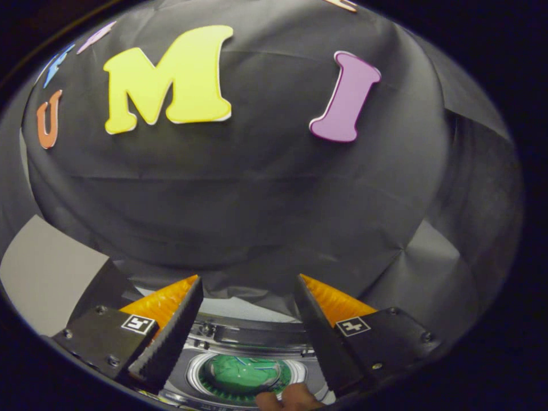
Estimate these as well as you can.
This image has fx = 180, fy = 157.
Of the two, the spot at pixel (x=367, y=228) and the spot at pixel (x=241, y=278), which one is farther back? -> spot at pixel (x=241, y=278)
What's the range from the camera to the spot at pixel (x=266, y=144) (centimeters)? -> 42.0
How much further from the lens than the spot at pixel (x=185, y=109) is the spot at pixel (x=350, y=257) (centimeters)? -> 29.3
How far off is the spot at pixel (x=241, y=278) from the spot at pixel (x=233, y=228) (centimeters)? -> 46.0
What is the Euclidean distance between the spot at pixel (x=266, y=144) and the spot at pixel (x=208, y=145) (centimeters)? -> 14.3
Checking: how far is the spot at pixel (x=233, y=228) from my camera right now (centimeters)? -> 61.8
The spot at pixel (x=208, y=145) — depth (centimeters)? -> 40.4
